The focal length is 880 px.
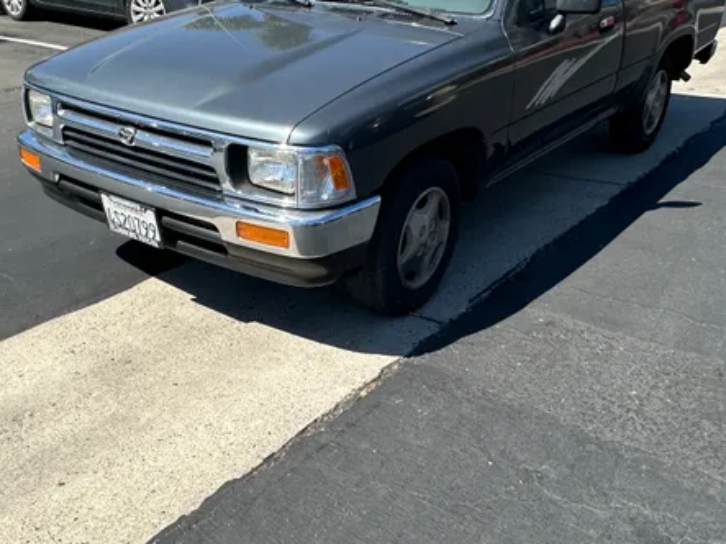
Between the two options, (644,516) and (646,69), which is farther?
(646,69)

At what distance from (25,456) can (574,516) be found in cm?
192

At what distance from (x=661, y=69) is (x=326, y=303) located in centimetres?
377

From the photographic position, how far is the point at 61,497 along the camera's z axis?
2960 mm

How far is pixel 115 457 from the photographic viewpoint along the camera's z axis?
3.16m

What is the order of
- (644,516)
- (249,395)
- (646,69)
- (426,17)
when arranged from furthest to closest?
(646,69)
(426,17)
(249,395)
(644,516)

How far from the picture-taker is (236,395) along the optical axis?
354 centimetres

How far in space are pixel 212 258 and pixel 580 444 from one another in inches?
63.1

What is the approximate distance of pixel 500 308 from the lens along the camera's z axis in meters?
4.31

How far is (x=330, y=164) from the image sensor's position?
3.30 meters

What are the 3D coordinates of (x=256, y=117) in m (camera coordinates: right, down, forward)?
(-0.40, -0.58, 3.32)

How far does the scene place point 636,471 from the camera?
3.17 meters

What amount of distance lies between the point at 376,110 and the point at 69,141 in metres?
1.44

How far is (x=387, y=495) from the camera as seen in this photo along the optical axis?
9.87ft

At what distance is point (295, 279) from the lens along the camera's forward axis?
11.4 feet

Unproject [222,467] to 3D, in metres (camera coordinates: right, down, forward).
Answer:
(-0.50, 0.69, 3.12)

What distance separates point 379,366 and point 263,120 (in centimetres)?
117

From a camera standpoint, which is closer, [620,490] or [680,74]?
[620,490]

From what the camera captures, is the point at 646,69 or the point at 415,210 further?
the point at 646,69

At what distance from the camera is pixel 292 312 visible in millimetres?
4222

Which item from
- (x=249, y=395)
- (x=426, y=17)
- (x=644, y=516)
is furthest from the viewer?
(x=426, y=17)

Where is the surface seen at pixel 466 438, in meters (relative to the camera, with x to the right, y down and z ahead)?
(0.38, 0.62, 3.31)

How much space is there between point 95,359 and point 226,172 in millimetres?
1064
